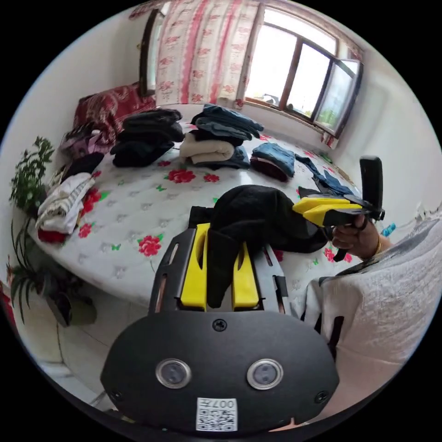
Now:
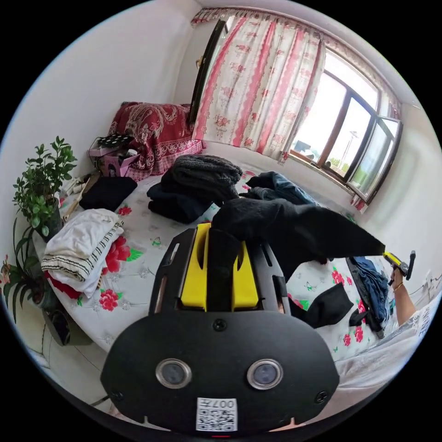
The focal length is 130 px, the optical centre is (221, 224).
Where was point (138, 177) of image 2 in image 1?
[104, 151]
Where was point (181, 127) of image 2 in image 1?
[134, 101]
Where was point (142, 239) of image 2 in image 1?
[110, 184]
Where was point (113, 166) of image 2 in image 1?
[82, 148]
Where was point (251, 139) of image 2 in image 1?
[199, 94]
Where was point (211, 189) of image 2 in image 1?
[155, 131]
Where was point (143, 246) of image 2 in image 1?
[111, 188]
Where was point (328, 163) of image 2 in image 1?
[290, 105]
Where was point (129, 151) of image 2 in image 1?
[93, 132]
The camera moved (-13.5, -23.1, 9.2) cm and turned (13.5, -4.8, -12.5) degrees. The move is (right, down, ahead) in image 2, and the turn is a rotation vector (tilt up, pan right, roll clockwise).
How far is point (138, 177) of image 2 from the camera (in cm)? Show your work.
Same point in image 1: (104, 151)
Lens distortion: too large to triangulate
Depth by eye: about 73.9 cm
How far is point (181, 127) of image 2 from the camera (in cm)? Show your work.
Same point in image 1: (134, 101)
Lens distortion: too large to triangulate
Depth by eye: about 91.2 cm
